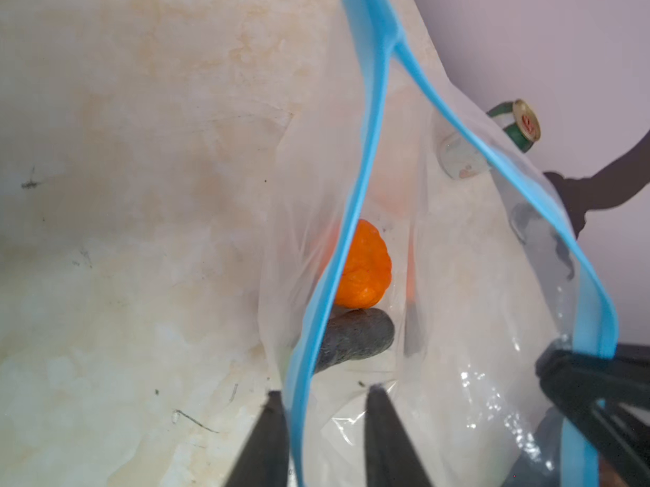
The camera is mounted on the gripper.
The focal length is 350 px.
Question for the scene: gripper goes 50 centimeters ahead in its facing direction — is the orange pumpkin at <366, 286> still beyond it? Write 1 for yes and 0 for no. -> 0
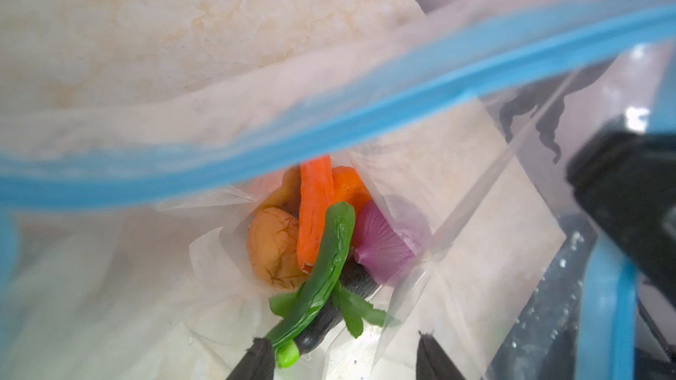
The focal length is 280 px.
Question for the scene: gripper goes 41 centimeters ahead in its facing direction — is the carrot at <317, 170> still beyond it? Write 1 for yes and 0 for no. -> 0
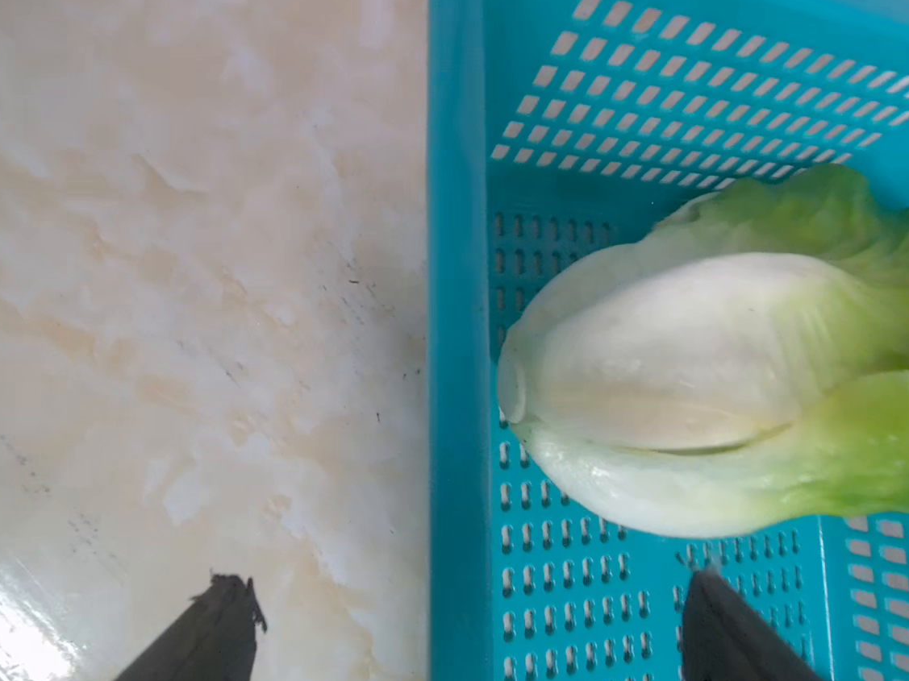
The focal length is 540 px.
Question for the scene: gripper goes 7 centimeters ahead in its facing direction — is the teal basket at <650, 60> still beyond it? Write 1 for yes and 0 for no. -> 1
